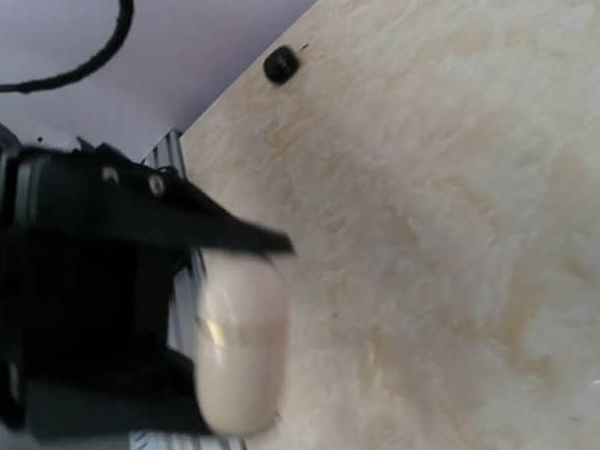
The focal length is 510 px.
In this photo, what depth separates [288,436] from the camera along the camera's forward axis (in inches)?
13.12

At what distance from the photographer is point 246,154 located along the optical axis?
1.889 feet

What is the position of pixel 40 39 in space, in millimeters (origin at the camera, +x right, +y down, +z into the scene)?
(-363, -259, 645)

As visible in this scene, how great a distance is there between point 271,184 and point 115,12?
37.0 cm

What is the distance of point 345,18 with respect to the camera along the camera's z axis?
59.5cm

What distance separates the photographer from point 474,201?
0.333m

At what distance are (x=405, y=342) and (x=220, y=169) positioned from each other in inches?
14.05

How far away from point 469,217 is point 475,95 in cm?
11.4

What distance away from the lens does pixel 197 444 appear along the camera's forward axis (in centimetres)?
38.4

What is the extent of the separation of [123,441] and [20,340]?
343mm

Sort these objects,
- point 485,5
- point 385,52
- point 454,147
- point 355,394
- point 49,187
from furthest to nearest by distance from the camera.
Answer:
point 385,52 → point 485,5 → point 454,147 → point 355,394 → point 49,187

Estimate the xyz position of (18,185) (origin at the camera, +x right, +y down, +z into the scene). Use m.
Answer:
(-0.096, -0.013, 0.160)

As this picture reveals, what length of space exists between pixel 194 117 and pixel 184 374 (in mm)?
656

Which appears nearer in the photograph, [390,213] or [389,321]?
[389,321]

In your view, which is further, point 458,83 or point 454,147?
point 458,83

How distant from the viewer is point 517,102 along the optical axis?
35.0cm

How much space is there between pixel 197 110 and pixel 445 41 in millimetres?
447

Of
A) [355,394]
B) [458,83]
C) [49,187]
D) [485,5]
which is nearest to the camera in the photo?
[49,187]

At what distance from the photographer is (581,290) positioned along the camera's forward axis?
0.831 feet

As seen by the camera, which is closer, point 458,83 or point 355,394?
point 355,394

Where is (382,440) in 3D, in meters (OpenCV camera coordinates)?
(0.049, 0.128, 0.287)

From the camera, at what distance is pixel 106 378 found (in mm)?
155

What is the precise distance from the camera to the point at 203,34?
2.323 feet
